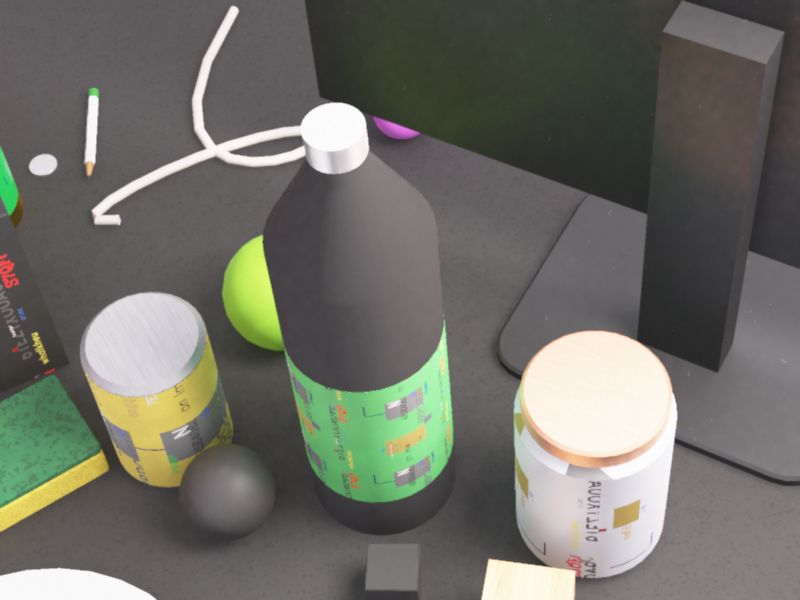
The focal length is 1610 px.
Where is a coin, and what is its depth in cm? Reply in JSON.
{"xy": [43, 165], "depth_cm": 116.7}
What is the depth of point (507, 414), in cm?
101.4
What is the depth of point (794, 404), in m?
0.992
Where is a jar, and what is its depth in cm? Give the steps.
Pixel: (593, 452)
Endpoints: (515, 454), (671, 454)
Size in pixels = 671 - 515 = 156 px
Physical size: about 8.4 cm
Depth = focal length * physical size / size in pixels = 1610 * 8.4 / 156 = 86.7 cm
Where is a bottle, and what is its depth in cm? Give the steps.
Pixel: (363, 329)
Endpoints: (282, 336), (442, 301)
Size in pixels = sqrt((442 - 282)^2 + (336 - 301)^2) = 164 px
Physical size: about 8.5 cm
Depth = focal length * physical size / size in pixels = 1610 * 8.5 / 164 = 83.4 cm
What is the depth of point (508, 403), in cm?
101.9
